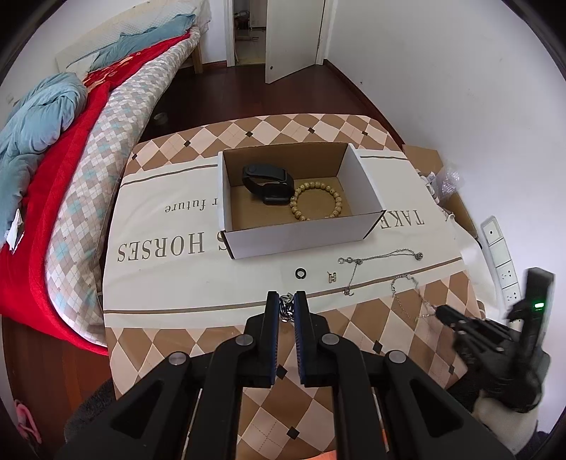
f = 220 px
The black watch seen at (278, 190) measures 6.7 centimetres across.
The depth of the white box seen at (313, 160) is 29.7 centimetres.
